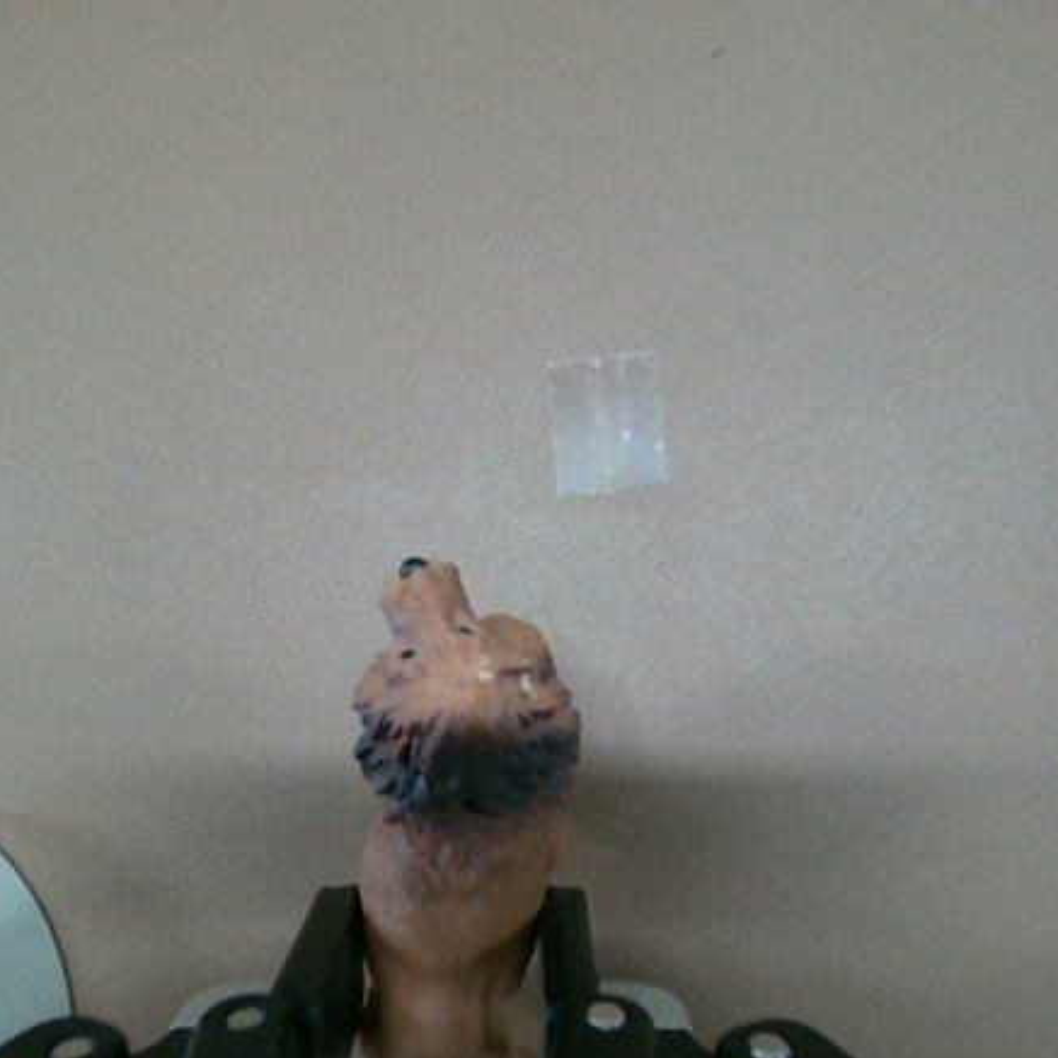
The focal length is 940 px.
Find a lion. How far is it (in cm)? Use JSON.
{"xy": [468, 744], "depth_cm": 12.3}
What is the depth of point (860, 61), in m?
0.201
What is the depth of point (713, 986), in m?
0.189
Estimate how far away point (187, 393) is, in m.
0.208
